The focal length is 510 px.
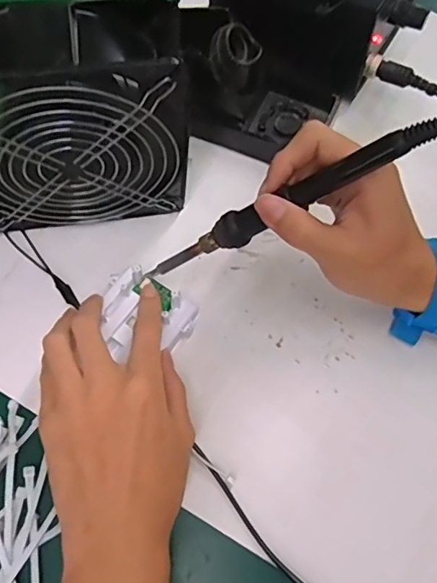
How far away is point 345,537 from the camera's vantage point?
0.314m

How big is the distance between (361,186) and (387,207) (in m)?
0.022

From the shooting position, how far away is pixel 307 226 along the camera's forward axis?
28.5cm

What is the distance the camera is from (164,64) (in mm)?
263

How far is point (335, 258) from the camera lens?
294mm

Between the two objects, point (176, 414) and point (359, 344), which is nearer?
point (176, 414)

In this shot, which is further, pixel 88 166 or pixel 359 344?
pixel 359 344

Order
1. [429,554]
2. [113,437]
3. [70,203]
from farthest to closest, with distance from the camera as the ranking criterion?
[70,203], [429,554], [113,437]

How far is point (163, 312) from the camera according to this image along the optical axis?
0.348 meters

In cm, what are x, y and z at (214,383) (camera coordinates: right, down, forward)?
(-0.3, 6.3, 35.0)

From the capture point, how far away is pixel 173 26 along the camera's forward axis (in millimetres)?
292

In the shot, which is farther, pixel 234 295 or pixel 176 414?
pixel 234 295

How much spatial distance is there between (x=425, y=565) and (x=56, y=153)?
0.325 metres

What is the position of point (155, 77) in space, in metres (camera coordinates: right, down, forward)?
(-0.033, -0.112, 0.268)

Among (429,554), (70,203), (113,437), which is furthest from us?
(70,203)

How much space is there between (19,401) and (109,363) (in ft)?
0.281

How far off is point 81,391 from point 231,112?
24.0cm

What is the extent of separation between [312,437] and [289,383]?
3.8 cm

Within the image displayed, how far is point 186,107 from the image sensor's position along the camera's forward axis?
1.295ft

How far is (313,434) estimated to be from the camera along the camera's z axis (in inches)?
13.50

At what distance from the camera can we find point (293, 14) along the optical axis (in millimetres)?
401

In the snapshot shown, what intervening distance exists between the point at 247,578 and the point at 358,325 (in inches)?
7.08

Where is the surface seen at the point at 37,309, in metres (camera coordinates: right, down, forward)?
(-0.130, 0.013, 0.361)
